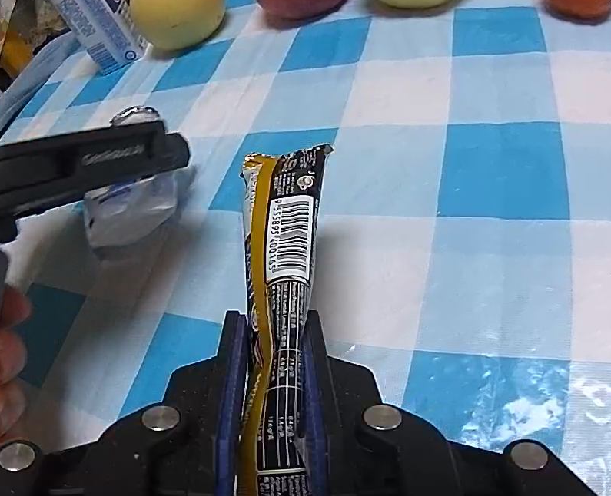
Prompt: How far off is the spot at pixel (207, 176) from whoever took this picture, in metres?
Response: about 0.251 metres

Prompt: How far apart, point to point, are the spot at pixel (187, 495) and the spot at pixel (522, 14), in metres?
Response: about 0.297 metres

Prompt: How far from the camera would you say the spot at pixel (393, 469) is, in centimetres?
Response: about 7.0 centimetres

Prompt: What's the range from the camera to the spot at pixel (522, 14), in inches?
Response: about 9.7 inches

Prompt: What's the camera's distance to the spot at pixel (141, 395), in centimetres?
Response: about 18.5 centimetres

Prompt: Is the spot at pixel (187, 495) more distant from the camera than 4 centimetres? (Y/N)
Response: Y

